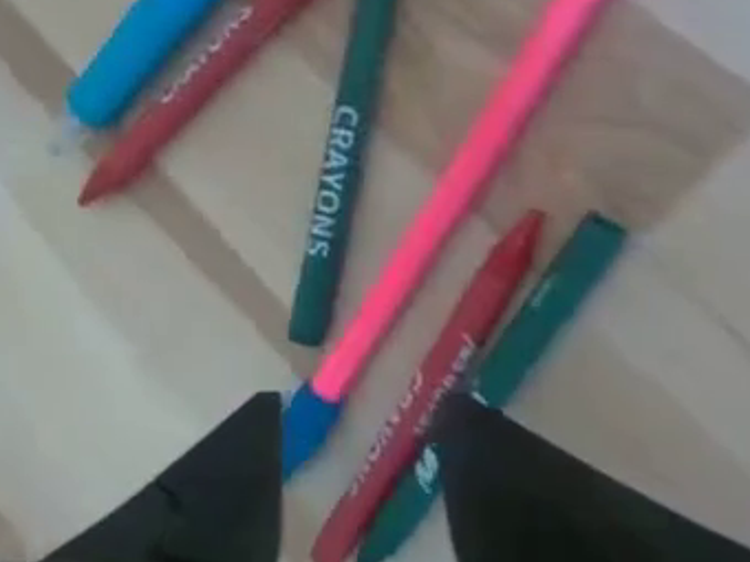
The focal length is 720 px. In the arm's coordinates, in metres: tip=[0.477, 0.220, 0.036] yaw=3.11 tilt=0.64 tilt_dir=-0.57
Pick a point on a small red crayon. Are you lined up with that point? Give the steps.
Small red crayon: pixel (504, 269)
Going straight down, the gripper lands at: (449, 384)
Offset right in the image ≈ 0.010 m
Offset up in the image ≈ 0.023 m
Image right, in the arm's axes = (cos(yaw), sin(yaw)) = (cos(3.11), sin(3.11)) = (-1.000, 0.032)
Image up, in the arm's axes = (-sin(yaw), cos(yaw)) = (-0.032, -1.000)
Move = offset right * image right + offset up * image up = 0.010 * (-1.000, 0.032) + 0.023 * (-0.032, -1.000) = (-0.011, -0.023) m
Goal = tip + move = (0.477, 0.220) + (-0.011, -0.023) = (0.466, 0.197) m
Length of the move = sqrt((-0.011)^2 + (-0.023)^2) = 0.025 m
Lined up (within 0.02 m)? 0.025 >= 0.02, so no
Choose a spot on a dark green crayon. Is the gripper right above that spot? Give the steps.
Dark green crayon: pixel (376, 3)
Going straight down, the gripper lands at: (449, 384)
Offset right in the image ≈ -0.016 m
Offset up in the image ≈ 0.077 m
Image right, in the arm's axes = (cos(yaw), sin(yaw)) = (cos(3.11), sin(3.11)) = (-1.000, 0.032)
Image up, in the arm's axes = (-sin(yaw), cos(yaw)) = (-0.032, -1.000)
Move = offset right * image right + offset up * image up = -0.016 * (-1.000, 0.032) + 0.077 * (-0.032, -1.000) = (0.014, -0.078) m
Goal = tip + move = (0.477, 0.220) + (0.014, -0.078) = (0.491, 0.142) m
Length of the move = sqrt(0.014^2 + (-0.078)^2) = 0.079 m
Lined up (within 0.02 m)? 0.079 >= 0.02, so no
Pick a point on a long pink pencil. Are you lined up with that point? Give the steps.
Long pink pencil: pixel (426, 230)
Going straight down, the gripper lands at: (449, 384)
Offset right in the image ≈ -0.005 m
Offset up in the image ≈ 0.031 m
Image right, in the arm's axes = (cos(yaw), sin(yaw)) = (cos(3.11), sin(3.11)) = (-1.000, 0.032)
Image up, in the arm's axes = (-sin(yaw), cos(yaw)) = (-0.032, -1.000)
Move = offset right * image right + offset up * image up = -0.005 * (-1.000, 0.032) + 0.031 * (-0.032, -1.000) = (0.004, -0.031) m
Goal = tip + move = (0.477, 0.220) + (0.004, -0.031) = (0.481, 0.189) m
Length of the move = sqrt(0.004^2 + (-0.031)^2) = 0.031 m
Lined up (within 0.02 m)? 0.031 >= 0.02, so no
